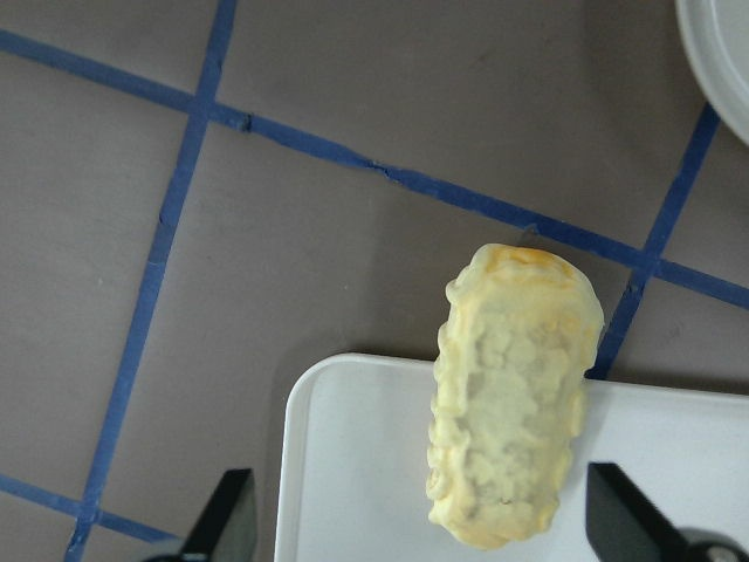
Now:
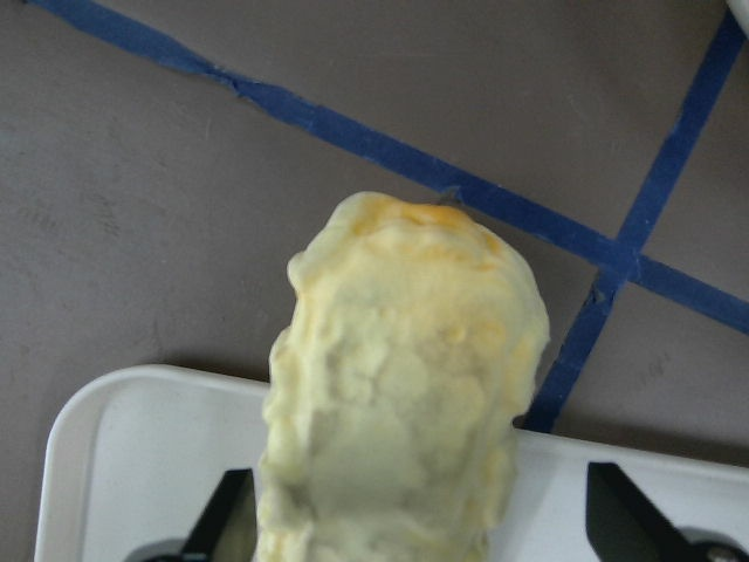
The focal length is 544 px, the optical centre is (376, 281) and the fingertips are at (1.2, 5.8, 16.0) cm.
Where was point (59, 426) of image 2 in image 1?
[292, 397]
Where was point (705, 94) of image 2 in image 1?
[698, 150]
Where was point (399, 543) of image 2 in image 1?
[521, 448]
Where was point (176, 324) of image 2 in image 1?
[356, 326]
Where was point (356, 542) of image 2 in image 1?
[495, 449]
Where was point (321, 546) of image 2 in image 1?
[474, 452]
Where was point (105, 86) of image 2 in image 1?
[304, 180]
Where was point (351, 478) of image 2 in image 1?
[491, 411]
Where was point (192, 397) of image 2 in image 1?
[370, 372]
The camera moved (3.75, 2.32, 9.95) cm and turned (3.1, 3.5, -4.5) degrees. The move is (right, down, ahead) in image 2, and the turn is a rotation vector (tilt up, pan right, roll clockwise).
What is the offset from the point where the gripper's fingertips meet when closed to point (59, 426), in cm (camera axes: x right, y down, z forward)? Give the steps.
Same point in image 1: (292, 397)
Lens distortion: small
With the camera's turn undone = (292, 397) rotated by (-3.1, -3.5, 4.5) degrees = (246, 421)
Parallax in x = 246 - 59 = 187 px
Pixels from centre = 246 - 376 = -130 px
Depth = (focal length * move right - pixels from centre * move ahead) / parallax = (544 * 3.75 - (-130) * 9.95) / 187 = (2040 - (-1293.5)) / 187 = 3333.5 / 187 = 17.8 cm
Right of the camera = (x - centre x) * depth / focal length = (59 - 376) * 17.8 / 544 = -10.4 cm
Down from the camera = (y - centre y) * depth / focal length = (426 - 281) * 17.8 / 544 = 4.7 cm
Offset = (right, down, depth) - fingertips = (-10.4, 4.7, 17.8) - (1.2, 5.8, 16.0) = (-11.6, -1.1, 1.8) cm
Would closing now pinch that exact spot? no
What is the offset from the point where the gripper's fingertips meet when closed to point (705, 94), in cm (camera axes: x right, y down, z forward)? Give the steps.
Same point in image 1: (698, 150)
Lens distortion: small
With the camera's turn undone = (698, 150) rotated by (-3.1, -3.5, 4.5) degrees = (659, 208)
Parallax in y = 208 - 94 = 114 px
Pixels from centre = 208 - 281 = -73 px
Depth = (focal length * move down - pixels from centre * move ahead) / parallax = (544 * 2.32 - (-73) * 9.95) / 114 = (1262.08 - (-726.35)) / 114 = 1988.43 / 114 = 17.4 cm
Right of the camera = (x - centre x) * depth / focal length = (705 - 376) * 17.4 / 544 = 10.5 cm
Down from the camera = (y - centre y) * depth / focal length = (94 - 281) * 17.4 / 544 = -6.0 cm
Offset = (right, down, depth) - fingertips = (10.5, -6.0, 17.4) - (1.2, 5.8, 16.0) = (9.3, -11.8, 1.4) cm
Would closing now pinch that exact spot? no
